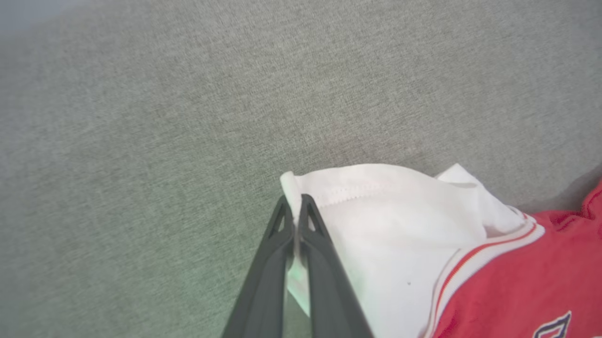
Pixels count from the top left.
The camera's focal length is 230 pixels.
distance from camera to the spot at pixel <256, 224> (inches)? No need to be exact. Write numbers in words. Six inches
I want to know how far the spot at pixel <431, 206> is from the camera. Give it in inches. No need to be exact. Write numbers in words. Five inches
Tell which is farther away: the spot at pixel <406, 51> or the spot at pixel <163, 232>. The spot at pixel <406, 51>
Find the distance between the spot at pixel <355, 42> and the camera. Give it in inches. No need to be exact. Write numbers in words. Six inches
The spot at pixel <248, 95> closer than 3.3 inches to the lens? No
Estimate the camera's range to the spot at pixel <536, 203>. Give it in inches. No need to be exact. Write numbers in words. Seven inches
